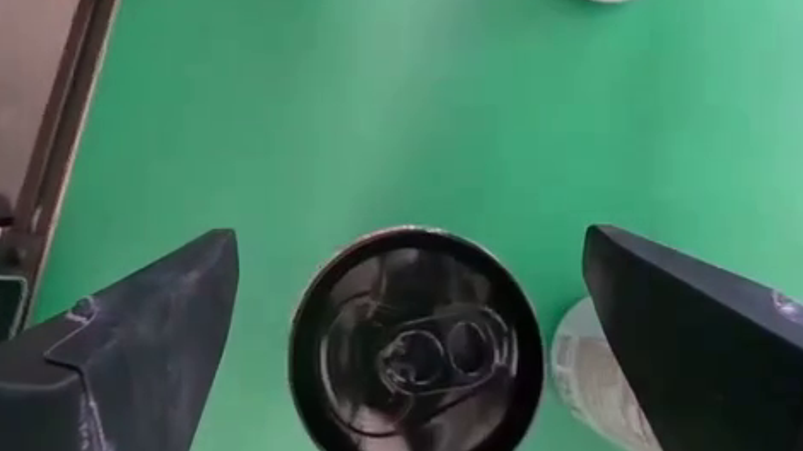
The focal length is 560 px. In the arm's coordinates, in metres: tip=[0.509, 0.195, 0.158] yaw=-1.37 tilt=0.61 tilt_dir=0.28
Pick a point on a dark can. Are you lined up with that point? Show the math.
Dark can: at (419, 345)
Going straight down, the gripper lands at: (426, 263)
Offset right in the image ≈ -0.001 m
Offset up in the image ≈ -0.017 m
Image right, in the arm's axes = (cos(yaw), sin(yaw)) = (cos(-1.37), sin(-1.37)) = (0.199, -0.980)
Image up, in the arm's axes = (-sin(yaw), cos(yaw)) = (0.980, 0.199)
Move = offset right · image right + offset up · image up = -0.001 · (0.199, -0.980) + (-0.017) · (0.980, 0.199) = (-0.017, -0.002) m
Target = tip + move = (0.509, 0.195) + (-0.017, -0.002) = (0.492, 0.193) m
Length of the move = √((-0.017)² + (-0.002)²) = 0.017 m
Lined up (within 0.02 m)? 0.017 < 0.02, so yes
